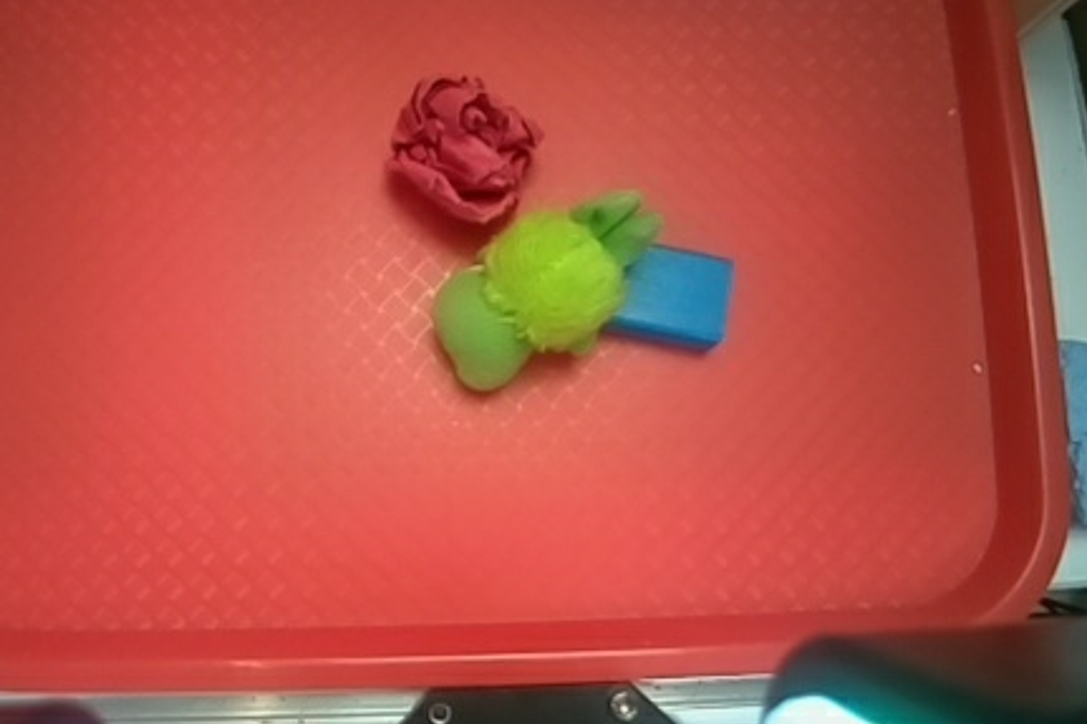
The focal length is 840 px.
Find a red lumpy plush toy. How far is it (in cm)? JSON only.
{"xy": [462, 147], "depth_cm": 26.0}
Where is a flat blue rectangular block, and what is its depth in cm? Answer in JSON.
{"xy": [674, 298], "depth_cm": 28.1}
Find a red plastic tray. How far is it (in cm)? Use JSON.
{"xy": [203, 531], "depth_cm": 28.8}
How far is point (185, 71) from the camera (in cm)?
29.9
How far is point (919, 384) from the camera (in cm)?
29.4
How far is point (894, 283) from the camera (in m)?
0.296
